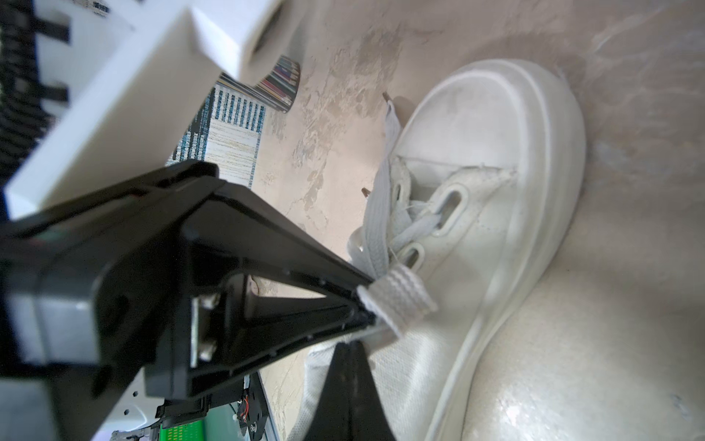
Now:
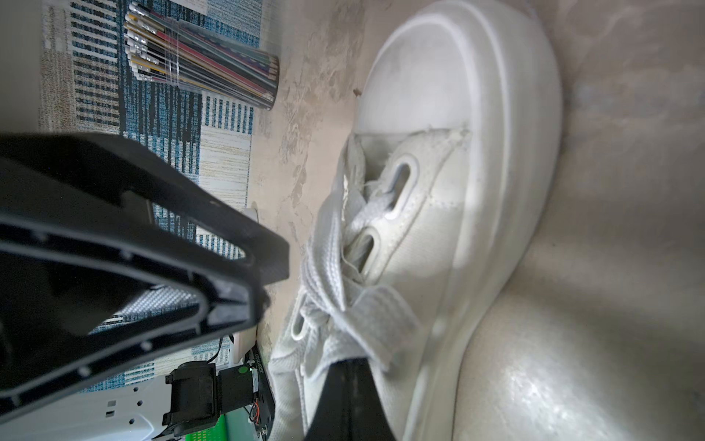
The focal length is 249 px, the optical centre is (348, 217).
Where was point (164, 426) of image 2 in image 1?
[157, 418]
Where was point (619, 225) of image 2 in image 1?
[625, 259]
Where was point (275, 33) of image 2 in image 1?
[298, 41]
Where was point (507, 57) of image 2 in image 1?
[551, 117]
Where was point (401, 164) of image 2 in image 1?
[452, 191]
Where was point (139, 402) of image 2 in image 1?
[134, 393]
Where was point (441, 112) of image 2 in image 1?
[493, 153]
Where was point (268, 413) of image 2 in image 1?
[259, 410]
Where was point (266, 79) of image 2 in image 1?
[286, 84]
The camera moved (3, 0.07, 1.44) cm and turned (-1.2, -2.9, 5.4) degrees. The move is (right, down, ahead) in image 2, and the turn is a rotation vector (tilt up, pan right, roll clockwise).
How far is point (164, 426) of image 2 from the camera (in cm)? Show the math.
In image 1: (157, 418)
Lens distortion: small, but non-square pixels can throw off triangulation
Depth by eye ~ 33.5 cm
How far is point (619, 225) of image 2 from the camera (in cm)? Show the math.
In image 1: (625, 259)
Lens distortion: small
Corrected for the turn = (625, 259) rotated by (1.2, 2.9, -5.4) degrees = (657, 228)
Parallax in x = 657 - 619 = 38 px
Pixels from centre = 657 - 348 = 309 px
Depth = (focal length * move right - pixels from centre * move ahead) / parallax = (249 * 3 - 309 * 1.44) / 38 = (747 - 444.96) / 38 = 302.04 / 38 = 7.9 cm
